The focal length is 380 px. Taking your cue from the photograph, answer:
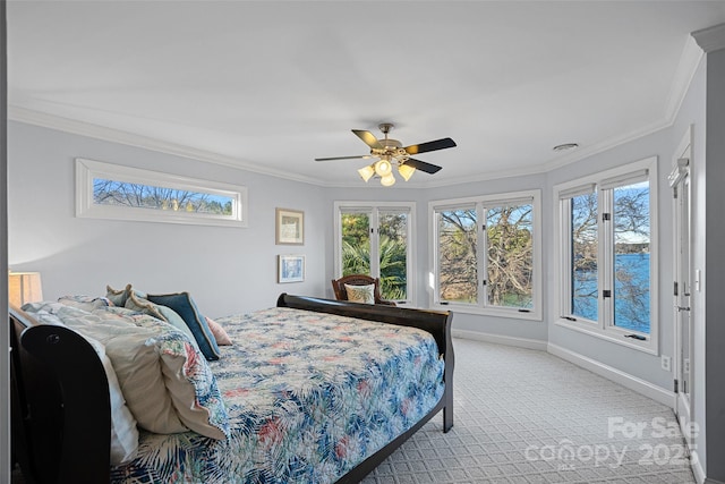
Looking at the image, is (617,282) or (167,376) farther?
(617,282)

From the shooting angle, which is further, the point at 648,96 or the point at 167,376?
the point at 648,96

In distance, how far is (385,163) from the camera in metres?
3.07

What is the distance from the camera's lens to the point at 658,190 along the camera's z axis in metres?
3.36

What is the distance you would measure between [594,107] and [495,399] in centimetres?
254

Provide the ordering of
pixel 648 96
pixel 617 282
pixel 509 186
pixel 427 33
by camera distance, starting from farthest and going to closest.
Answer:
pixel 509 186
pixel 617 282
pixel 648 96
pixel 427 33

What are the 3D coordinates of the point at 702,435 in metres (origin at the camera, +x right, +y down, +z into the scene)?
(1.86, 1.06, 2.10)

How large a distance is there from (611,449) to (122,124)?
4468 millimetres

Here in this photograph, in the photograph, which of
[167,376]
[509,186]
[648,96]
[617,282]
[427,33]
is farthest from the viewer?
[509,186]

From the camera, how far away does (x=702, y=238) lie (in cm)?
209

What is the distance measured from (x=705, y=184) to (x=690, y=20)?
2.69 ft

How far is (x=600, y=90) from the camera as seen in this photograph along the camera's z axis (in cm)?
264

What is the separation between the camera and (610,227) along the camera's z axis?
3.95 m

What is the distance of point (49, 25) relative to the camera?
1880mm

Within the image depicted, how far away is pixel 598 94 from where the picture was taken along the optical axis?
2723mm

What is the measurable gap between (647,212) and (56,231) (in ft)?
16.9

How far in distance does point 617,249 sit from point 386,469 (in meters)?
3.15

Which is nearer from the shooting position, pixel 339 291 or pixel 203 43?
pixel 203 43

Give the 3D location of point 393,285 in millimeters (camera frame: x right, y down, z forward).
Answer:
(490, 677, 6047)

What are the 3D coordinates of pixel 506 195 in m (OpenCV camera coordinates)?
(1.98, -0.64, 5.26)

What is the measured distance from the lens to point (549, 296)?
4.88 m

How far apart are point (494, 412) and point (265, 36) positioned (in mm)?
3128

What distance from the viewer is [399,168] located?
11.0 ft
